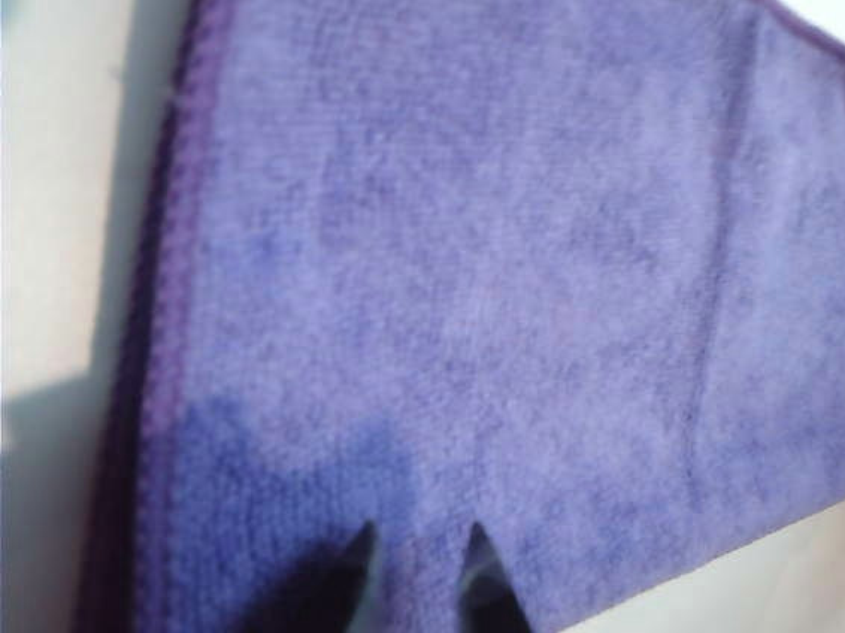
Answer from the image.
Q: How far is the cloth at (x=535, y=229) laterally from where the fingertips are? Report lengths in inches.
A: right: 0.7
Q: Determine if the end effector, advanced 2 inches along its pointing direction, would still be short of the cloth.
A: Yes.
